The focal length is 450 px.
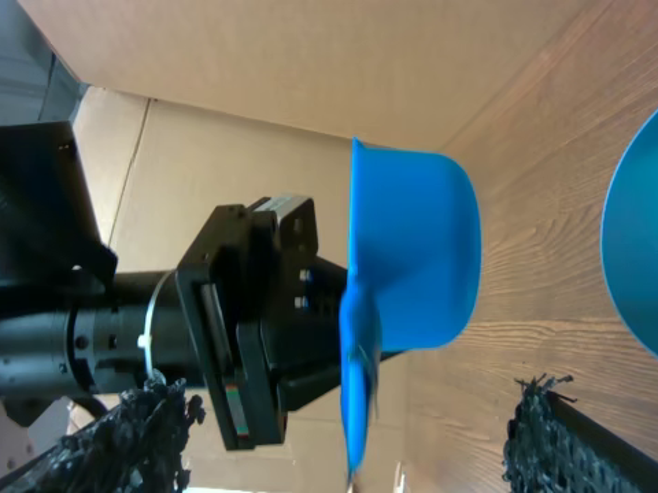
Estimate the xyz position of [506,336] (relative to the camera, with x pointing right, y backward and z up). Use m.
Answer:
(0.243, -0.595, -0.123)

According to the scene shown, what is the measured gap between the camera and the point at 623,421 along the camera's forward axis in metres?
0.384

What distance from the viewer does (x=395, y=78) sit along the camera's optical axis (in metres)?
0.695

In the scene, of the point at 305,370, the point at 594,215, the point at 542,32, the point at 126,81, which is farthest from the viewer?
the point at 126,81

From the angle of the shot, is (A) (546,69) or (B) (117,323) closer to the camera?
(B) (117,323)

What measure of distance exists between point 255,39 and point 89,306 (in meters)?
0.556

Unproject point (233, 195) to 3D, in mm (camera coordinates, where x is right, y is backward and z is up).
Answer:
(-186, -887, 101)

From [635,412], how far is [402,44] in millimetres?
525

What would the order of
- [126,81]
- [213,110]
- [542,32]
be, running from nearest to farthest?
[542,32], [126,81], [213,110]

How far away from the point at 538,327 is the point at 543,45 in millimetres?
377

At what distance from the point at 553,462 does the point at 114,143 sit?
955mm

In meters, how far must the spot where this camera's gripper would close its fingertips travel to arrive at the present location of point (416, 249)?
0.064

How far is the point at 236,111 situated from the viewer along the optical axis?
0.852 meters

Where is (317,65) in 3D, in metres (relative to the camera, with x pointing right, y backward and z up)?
(-0.017, -0.687, 0.281)

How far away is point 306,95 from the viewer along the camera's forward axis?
30.31 inches

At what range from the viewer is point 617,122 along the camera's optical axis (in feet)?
1.429

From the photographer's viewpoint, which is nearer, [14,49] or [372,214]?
[372,214]

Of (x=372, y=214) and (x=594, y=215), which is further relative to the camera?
(x=594, y=215)

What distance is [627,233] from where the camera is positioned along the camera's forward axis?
0.295 m

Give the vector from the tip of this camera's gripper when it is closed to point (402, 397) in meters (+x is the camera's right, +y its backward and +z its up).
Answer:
(0.156, -0.869, -0.296)

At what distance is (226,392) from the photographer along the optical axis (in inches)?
7.30

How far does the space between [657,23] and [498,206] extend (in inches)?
12.32

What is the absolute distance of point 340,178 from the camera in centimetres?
92.0

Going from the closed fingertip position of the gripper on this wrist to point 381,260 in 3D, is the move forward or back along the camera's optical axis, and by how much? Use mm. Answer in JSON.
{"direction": "forward", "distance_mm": 48}

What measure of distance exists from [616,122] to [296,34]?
16.75 inches

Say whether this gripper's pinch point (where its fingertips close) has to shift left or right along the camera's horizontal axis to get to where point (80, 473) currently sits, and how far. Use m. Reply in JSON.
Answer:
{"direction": "left", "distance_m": 0.038}

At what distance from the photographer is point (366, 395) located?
0.103m
